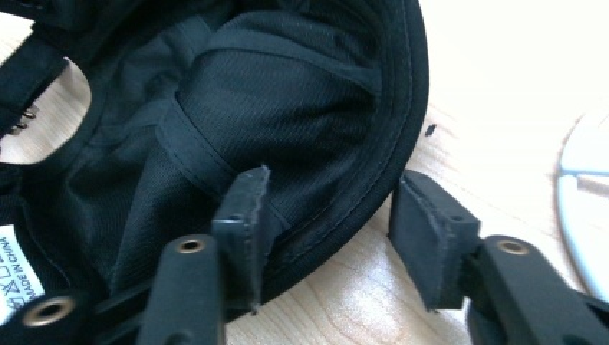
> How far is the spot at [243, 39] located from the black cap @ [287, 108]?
3.6 cm
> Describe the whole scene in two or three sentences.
A black cap with stitched seams and a white printed label lies on a pale wood-grain surface. Dark gripper jaws with round metal fasteners reach in from the bottom, one on each side of the cap's edge. Part of a pale bluish object with a curved edge shows at the right.
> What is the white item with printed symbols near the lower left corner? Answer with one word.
Tag
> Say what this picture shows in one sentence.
A black fabric cap lies on a light wood-grain surface, with a dark gripper's jaws in front of it.
